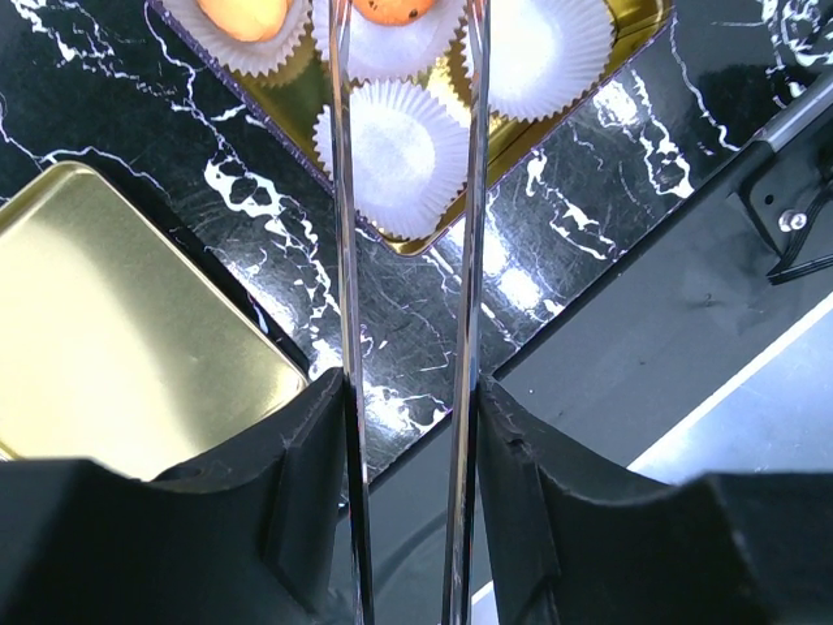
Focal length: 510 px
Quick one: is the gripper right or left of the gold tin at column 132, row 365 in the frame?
Right
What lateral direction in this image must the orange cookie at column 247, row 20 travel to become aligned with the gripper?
Right
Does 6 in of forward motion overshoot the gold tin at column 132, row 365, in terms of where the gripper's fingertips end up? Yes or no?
Yes
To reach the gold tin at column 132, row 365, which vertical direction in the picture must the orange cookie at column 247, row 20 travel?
Down
